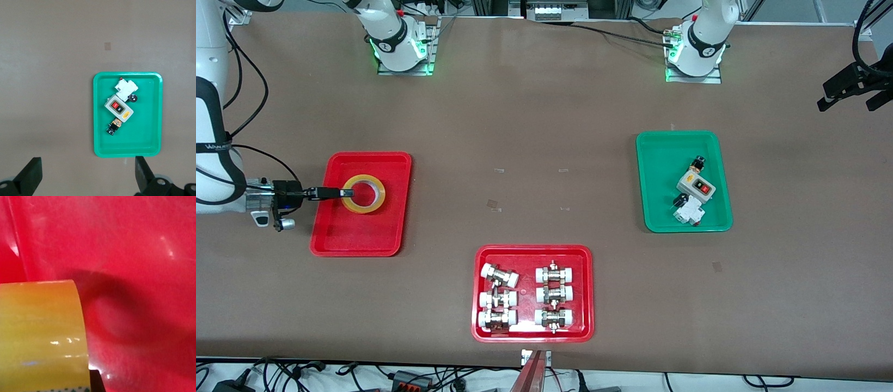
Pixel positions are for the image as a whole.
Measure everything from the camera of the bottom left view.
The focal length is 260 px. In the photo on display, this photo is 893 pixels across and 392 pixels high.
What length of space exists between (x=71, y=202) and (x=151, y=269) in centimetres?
7.7

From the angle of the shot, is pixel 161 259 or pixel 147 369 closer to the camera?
pixel 161 259

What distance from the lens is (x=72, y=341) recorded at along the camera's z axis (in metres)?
0.125

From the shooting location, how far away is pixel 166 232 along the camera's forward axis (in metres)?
0.153

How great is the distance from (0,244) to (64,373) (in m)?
0.170

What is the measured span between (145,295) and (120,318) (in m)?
0.033

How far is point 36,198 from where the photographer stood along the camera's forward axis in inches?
8.36

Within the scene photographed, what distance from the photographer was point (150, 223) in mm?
157

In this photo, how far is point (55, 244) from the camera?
0.719ft

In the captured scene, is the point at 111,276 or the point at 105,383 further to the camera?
the point at 105,383

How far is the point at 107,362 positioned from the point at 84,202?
0.136 m

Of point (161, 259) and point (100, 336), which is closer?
point (161, 259)

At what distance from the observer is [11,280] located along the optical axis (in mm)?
261

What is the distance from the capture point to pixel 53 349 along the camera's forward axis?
12.2 cm

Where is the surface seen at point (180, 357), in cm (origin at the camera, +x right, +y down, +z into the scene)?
(5.4, 4.2, 18.1)

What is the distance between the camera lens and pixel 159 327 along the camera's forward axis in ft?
0.598

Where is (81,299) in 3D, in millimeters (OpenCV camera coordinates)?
(-15, 5, 224)
